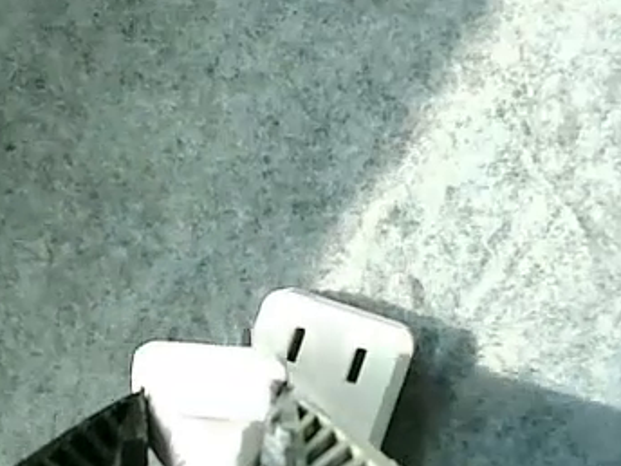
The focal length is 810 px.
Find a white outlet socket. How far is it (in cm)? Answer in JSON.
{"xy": [336, 356], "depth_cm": 15.8}
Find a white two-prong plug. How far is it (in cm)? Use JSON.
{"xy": [195, 400], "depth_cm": 12.2}
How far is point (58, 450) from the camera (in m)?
0.111
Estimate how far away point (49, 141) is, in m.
0.194
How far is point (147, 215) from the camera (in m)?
0.186
